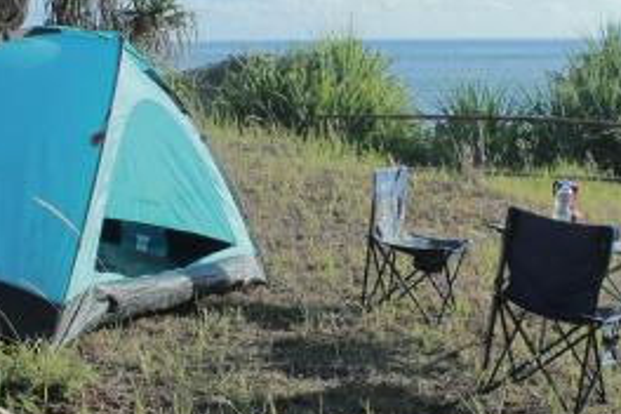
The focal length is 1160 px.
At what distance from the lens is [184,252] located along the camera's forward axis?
733cm

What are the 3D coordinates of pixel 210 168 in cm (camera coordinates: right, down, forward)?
(-60, -23, 694)

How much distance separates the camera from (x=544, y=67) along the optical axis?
1673 cm

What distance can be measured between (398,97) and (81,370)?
35.6ft

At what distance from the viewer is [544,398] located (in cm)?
539

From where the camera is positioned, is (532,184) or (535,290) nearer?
(535,290)

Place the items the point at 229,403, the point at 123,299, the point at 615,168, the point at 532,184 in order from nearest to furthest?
the point at 229,403, the point at 123,299, the point at 532,184, the point at 615,168

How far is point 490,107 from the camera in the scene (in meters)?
15.2

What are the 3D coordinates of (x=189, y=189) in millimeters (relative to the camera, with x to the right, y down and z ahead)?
(-733, -107, 7048)

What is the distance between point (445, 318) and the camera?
6.58 meters

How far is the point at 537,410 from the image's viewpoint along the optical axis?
5.23m

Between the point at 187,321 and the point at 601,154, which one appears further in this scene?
the point at 601,154

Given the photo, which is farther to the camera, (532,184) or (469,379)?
(532,184)

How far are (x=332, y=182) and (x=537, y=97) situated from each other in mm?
6174

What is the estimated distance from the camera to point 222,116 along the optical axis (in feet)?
49.0

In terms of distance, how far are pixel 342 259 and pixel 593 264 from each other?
2.90 meters

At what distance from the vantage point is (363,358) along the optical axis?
582 centimetres

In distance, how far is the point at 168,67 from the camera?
15544mm

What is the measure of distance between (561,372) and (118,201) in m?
2.93

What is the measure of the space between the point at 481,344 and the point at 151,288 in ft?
5.78

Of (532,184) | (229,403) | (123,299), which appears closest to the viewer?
(229,403)

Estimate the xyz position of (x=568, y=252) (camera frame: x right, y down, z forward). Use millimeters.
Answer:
(1157, 206, 5200)

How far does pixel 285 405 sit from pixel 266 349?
2.57 ft
